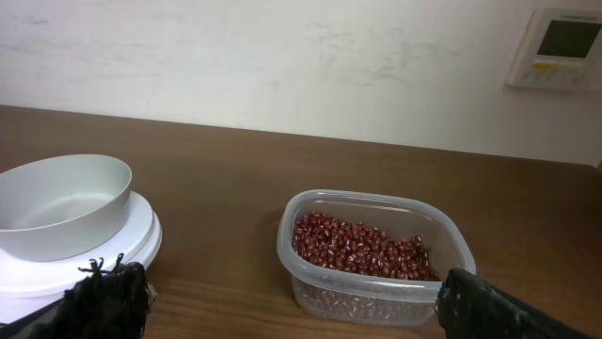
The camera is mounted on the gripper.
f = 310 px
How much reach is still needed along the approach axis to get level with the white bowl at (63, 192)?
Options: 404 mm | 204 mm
204 mm
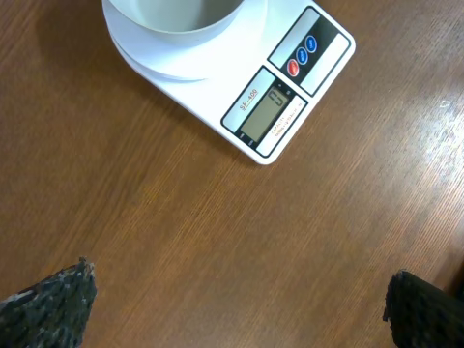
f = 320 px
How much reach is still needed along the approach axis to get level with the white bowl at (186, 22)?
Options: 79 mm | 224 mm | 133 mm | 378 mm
224 mm
